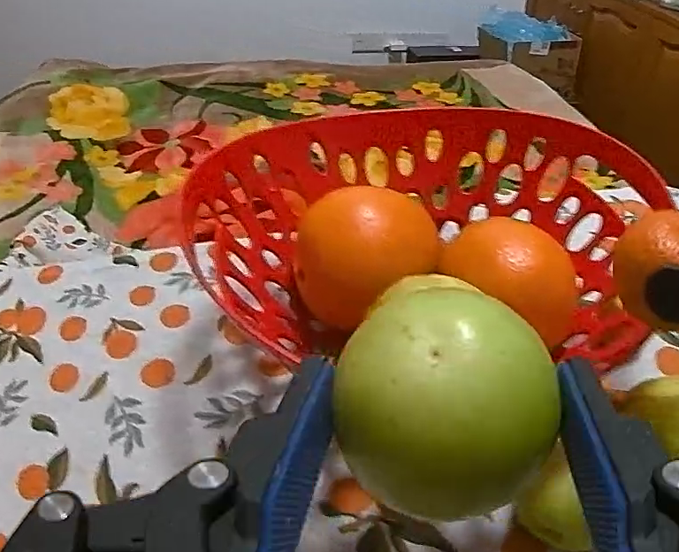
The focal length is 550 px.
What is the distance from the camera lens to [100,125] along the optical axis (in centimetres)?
106.4

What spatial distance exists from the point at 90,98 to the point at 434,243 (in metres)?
1.091

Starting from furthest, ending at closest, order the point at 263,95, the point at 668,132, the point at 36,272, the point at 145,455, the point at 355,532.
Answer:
the point at 668,132, the point at 263,95, the point at 36,272, the point at 145,455, the point at 355,532

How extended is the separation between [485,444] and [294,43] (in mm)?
2162

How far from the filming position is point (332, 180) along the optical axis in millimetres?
343

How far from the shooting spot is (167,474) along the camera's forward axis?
249 millimetres

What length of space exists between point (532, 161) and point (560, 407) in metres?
0.271

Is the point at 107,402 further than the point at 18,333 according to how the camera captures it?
No

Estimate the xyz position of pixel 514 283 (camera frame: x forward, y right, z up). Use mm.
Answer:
(251, 83, -4)

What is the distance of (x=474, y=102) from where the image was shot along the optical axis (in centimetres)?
122.1

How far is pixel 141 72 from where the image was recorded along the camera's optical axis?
123.1cm

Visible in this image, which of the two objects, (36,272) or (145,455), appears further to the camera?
(36,272)

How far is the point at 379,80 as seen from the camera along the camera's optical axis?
1301 mm

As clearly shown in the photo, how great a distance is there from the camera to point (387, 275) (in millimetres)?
270

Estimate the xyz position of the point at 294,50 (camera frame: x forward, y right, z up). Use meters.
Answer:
(2.049, -0.205, 0.889)

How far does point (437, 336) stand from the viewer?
101 millimetres

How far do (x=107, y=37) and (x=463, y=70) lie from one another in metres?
1.385
